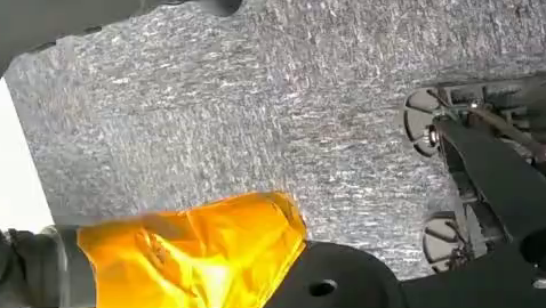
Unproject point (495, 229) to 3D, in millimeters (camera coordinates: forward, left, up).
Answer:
(311, -143, -49)

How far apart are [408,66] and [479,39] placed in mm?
100

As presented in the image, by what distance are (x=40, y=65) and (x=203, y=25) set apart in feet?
1.758

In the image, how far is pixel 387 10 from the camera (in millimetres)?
638

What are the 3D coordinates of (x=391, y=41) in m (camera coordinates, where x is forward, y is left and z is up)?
(0.649, -0.162, 0.154)

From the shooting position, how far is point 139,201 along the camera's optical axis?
109.9 centimetres

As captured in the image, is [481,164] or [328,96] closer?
[481,164]

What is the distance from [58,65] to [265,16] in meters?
0.593

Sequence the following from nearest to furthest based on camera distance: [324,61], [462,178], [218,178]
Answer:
1. [462,178]
2. [324,61]
3. [218,178]

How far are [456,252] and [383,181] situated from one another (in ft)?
0.481

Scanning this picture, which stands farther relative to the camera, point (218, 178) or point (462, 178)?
point (218, 178)

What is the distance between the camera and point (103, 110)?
1071 millimetres

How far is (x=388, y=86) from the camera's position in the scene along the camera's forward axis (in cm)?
67.5

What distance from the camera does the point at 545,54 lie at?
0.543m

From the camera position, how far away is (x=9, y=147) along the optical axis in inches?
50.50

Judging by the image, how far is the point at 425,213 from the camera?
71.8 cm

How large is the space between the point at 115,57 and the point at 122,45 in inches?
1.47

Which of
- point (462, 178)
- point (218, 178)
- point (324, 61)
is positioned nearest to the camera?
point (462, 178)

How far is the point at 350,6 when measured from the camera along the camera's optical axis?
2.193 ft

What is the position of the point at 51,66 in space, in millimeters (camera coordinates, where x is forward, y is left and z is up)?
(1132, 504, 202)

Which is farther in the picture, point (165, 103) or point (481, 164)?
point (165, 103)

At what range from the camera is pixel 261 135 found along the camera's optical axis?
0.843 m

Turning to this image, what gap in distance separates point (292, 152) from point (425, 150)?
0.235 metres
